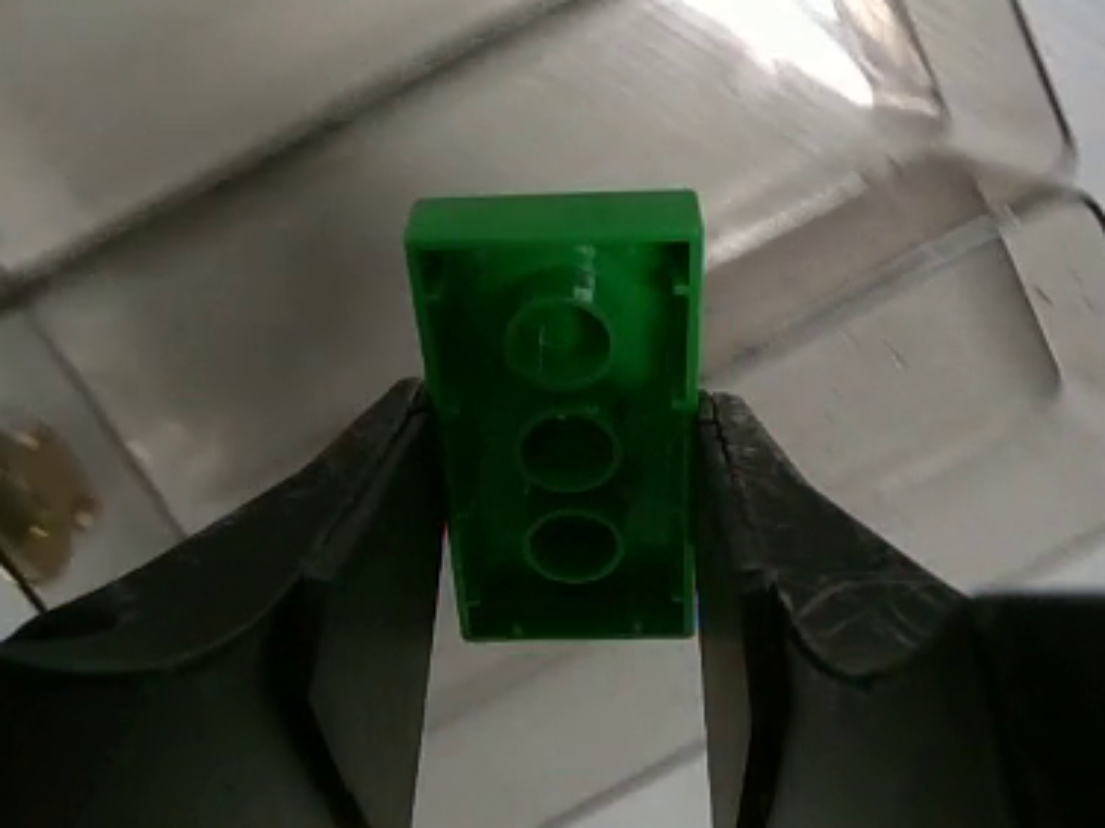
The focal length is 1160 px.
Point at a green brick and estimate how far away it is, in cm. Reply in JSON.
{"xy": [555, 302], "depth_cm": 12.4}
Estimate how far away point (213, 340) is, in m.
0.282
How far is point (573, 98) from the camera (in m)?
0.278
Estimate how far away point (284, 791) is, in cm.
7.6
